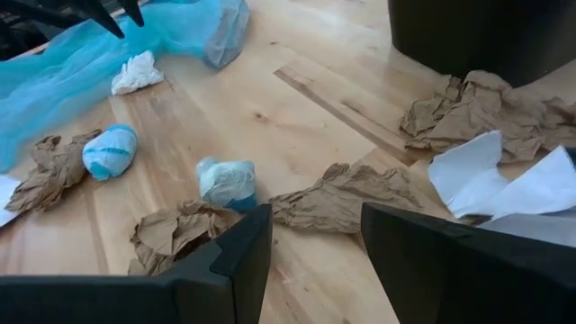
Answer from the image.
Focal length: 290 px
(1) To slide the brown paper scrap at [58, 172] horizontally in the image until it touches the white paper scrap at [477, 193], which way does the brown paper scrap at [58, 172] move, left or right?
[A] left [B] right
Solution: [B] right
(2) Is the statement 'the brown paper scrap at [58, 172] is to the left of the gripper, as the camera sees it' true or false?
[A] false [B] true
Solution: [B] true
